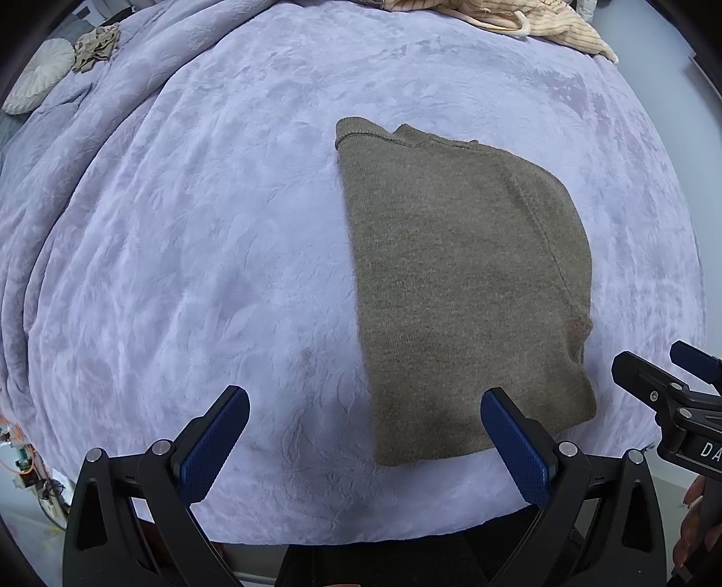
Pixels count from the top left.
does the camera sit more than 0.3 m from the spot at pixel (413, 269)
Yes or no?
no
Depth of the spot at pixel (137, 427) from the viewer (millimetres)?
It's roughly 177 mm from the lens.
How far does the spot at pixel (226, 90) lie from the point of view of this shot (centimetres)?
21.3 cm.
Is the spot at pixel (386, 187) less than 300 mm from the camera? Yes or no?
yes
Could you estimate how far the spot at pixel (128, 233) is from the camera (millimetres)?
Approximately 196 mm.
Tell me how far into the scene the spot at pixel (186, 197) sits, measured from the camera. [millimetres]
About 204 mm from the camera.
